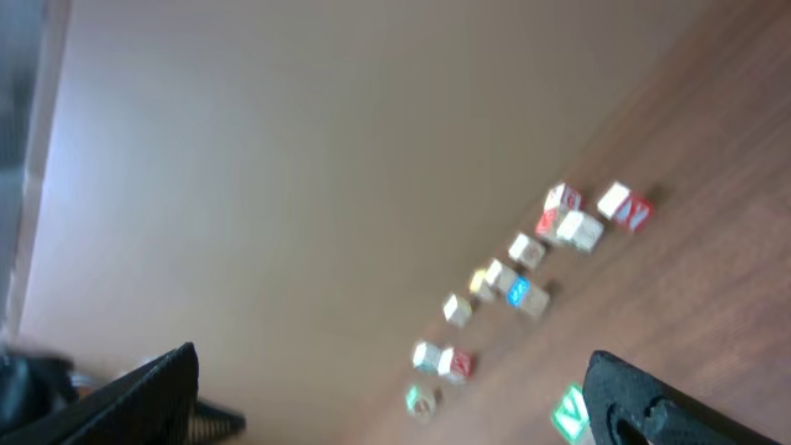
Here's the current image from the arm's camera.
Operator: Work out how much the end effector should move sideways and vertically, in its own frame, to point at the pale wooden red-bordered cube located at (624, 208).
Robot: Go 21.7 cm right and 7.2 cm down.
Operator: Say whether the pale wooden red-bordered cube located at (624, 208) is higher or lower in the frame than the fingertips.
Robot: The pale wooden red-bordered cube located at (624, 208) is higher in the frame.
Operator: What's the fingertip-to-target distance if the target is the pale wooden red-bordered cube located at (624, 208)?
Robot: The gap is 35.7 cm.
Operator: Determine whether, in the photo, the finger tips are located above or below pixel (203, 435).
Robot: The finger tips appear above pixel (203, 435) in the photo.
